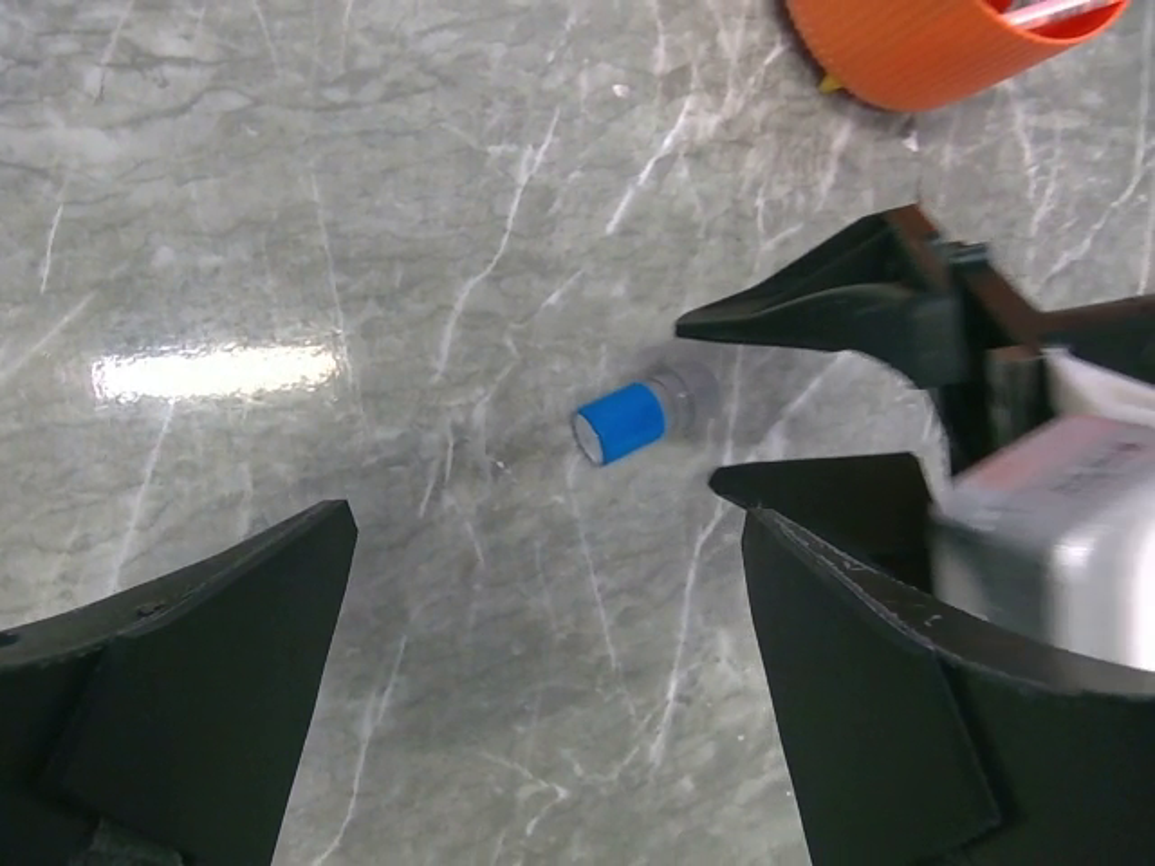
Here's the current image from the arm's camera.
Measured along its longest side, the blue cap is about 40 millimeters.
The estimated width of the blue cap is 27 millimeters.
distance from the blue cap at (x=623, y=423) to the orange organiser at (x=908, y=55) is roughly 208 millimeters
